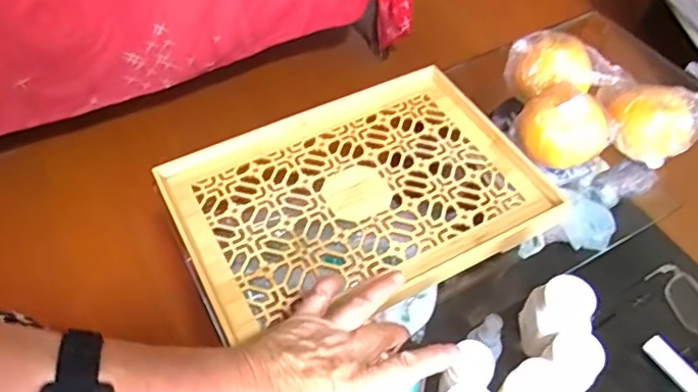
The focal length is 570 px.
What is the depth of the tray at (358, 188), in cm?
54.6
